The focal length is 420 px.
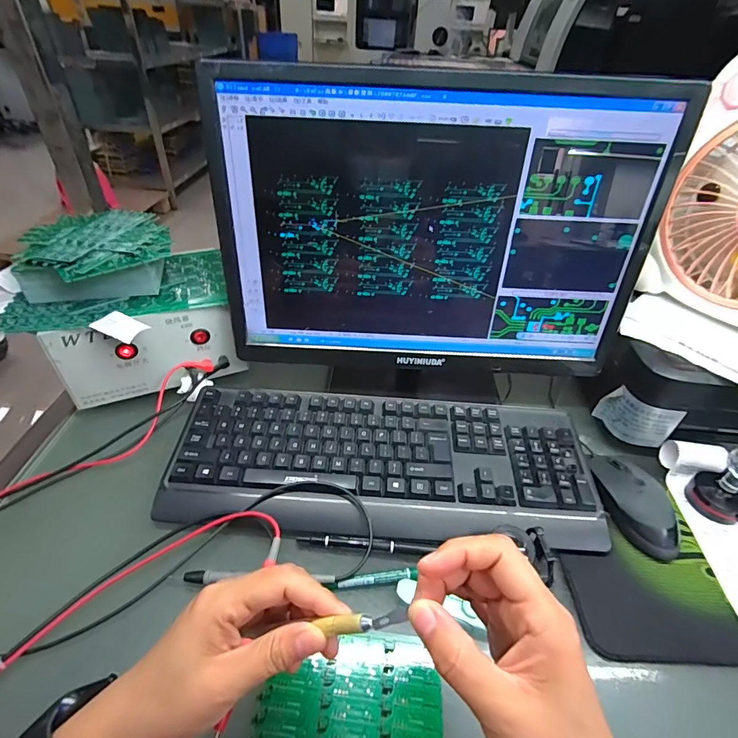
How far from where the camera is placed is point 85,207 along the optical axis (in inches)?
21.64

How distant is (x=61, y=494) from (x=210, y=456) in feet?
0.55

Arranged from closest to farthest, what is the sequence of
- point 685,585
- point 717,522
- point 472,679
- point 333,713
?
point 472,679
point 333,713
point 685,585
point 717,522

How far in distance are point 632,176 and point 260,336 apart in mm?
418

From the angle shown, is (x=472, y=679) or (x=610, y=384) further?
(x=610, y=384)

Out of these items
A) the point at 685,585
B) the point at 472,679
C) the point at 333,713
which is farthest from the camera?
the point at 685,585

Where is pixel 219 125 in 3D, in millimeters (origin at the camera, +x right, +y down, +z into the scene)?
(-136, -222, 382)

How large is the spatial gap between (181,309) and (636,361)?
525mm

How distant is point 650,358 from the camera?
462 millimetres

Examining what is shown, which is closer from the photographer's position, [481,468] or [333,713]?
[333,713]

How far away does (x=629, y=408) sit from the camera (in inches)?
19.05

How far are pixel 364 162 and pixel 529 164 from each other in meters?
0.54

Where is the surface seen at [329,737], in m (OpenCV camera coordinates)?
(-0.027, 0.252, 0.287)

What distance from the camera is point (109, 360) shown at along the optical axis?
1.589 feet

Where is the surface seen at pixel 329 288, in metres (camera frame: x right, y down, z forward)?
(-0.044, -0.089, 0.465)

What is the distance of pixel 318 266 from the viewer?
0.45 m

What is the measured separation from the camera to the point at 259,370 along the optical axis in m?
0.60

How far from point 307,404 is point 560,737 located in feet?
1.19

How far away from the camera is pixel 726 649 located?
13.97 inches

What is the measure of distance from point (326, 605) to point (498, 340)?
0.35 m

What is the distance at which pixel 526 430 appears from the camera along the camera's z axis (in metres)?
0.47

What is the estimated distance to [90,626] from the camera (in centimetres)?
34.0

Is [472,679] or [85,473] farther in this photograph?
[85,473]
